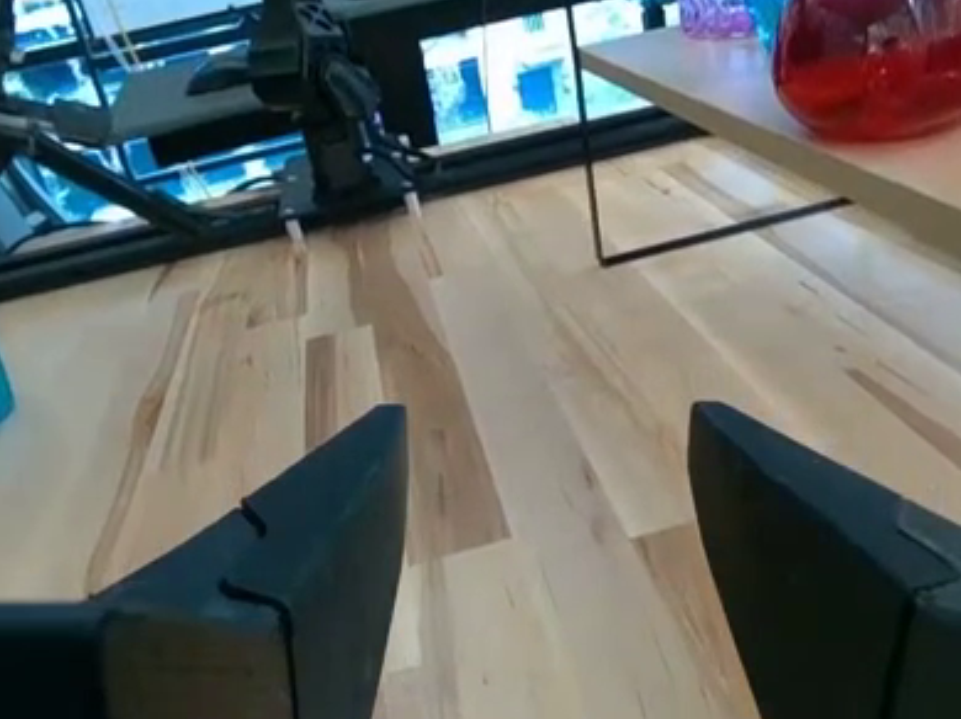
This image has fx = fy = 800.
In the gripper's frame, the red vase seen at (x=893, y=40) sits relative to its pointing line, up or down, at 4.5 centimetres up.
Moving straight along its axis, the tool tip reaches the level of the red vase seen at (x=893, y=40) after 13.8 centimetres.
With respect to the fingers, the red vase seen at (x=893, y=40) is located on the right.
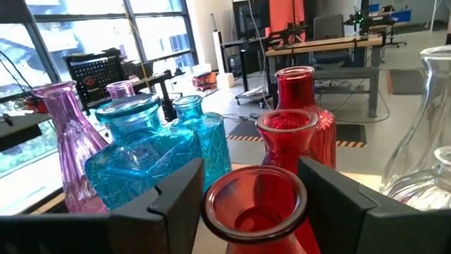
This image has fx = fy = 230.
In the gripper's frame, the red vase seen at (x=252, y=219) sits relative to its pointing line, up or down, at 1.6 centimetres down.
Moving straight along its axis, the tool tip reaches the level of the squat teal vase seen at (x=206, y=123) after 11.6 centimetres.
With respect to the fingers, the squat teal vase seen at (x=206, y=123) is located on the left.
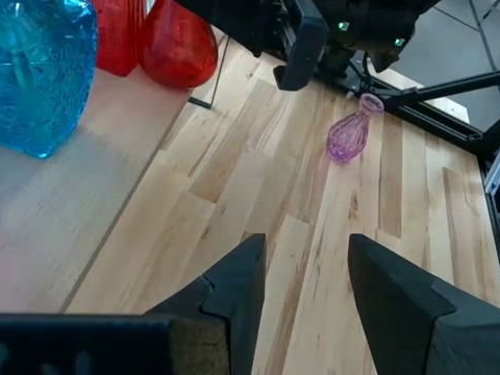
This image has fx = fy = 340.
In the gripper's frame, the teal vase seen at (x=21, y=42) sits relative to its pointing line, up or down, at 6.8 centimetres up.
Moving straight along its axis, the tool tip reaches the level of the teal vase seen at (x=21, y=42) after 8.0 centimetres.
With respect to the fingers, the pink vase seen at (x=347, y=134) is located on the right.
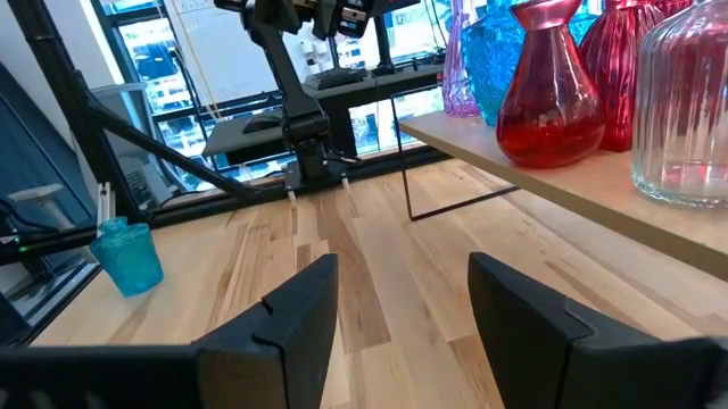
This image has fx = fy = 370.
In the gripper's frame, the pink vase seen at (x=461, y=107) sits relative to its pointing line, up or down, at 1.1 centimetres up.
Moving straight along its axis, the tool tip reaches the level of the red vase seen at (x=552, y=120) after 13.6 centimetres.
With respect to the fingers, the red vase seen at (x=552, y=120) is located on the right.
